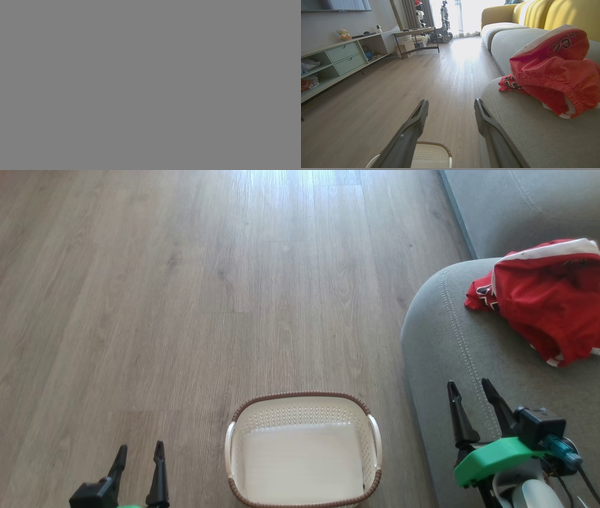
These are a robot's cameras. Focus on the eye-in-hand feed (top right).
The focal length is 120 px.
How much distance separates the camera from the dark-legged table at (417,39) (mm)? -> Approximately 2853 mm.
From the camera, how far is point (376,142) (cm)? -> I'd estimate 69.5 cm.
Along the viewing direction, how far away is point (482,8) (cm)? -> Approximately 327.8 cm.
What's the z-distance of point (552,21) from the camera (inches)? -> Estimated at 46.7 in.
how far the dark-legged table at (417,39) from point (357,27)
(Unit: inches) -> Best guess: 47.9 in.
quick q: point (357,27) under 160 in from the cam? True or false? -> True
